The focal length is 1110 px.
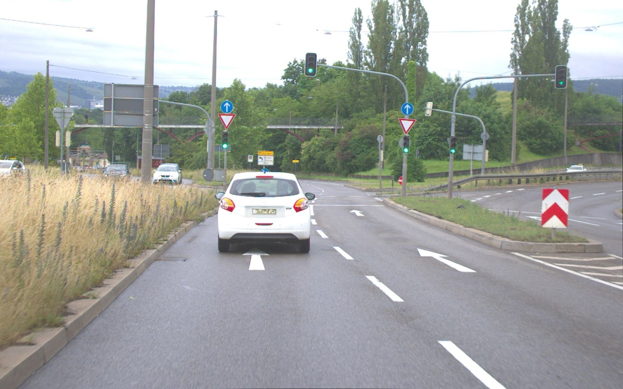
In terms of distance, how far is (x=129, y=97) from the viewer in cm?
4085

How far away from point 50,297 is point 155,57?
31.4 metres

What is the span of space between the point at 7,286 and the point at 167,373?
6.57ft

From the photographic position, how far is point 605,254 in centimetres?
2039

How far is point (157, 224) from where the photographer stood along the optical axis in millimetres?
20434

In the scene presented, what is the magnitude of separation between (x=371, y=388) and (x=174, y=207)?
60.8ft

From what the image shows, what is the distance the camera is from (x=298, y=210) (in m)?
19.1

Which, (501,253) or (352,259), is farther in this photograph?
(501,253)

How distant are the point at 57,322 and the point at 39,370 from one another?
1476 millimetres

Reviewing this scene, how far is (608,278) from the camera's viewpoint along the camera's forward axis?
16046 mm

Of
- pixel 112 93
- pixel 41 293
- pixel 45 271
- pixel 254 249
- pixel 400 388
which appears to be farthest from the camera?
pixel 112 93

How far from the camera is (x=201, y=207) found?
29.7 meters

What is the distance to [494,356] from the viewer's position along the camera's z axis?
9.26m

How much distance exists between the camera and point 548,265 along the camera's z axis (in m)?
18.0

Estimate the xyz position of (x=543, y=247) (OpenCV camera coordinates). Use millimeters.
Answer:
(4406, 1060, 20948)

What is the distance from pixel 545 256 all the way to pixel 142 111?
79.2 feet

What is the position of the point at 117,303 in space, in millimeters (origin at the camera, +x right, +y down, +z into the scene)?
(-2096, 1228, 12161)

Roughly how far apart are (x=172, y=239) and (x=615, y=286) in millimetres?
8747

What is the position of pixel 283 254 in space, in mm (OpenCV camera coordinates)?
(-452, 1100, 19203)

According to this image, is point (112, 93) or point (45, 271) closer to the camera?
point (45, 271)

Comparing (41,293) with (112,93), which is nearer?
(41,293)

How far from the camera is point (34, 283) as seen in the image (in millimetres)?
9714

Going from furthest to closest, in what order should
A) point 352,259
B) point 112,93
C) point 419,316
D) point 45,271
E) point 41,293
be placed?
point 112,93 > point 352,259 > point 419,316 > point 45,271 > point 41,293
